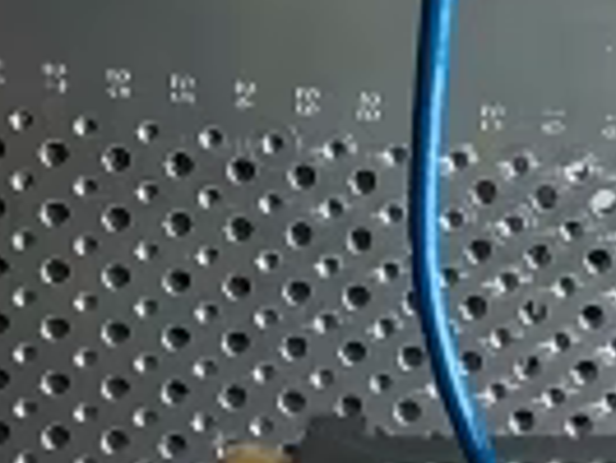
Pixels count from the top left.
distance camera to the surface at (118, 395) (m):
0.50
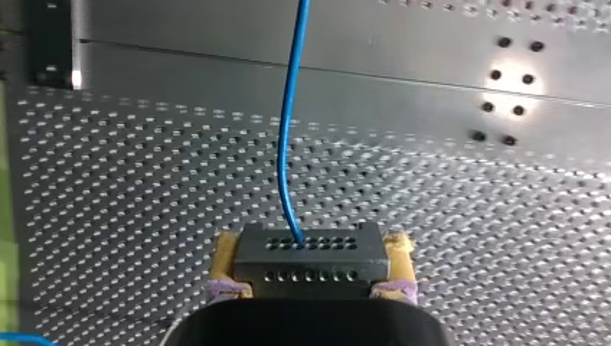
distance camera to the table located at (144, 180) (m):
0.49
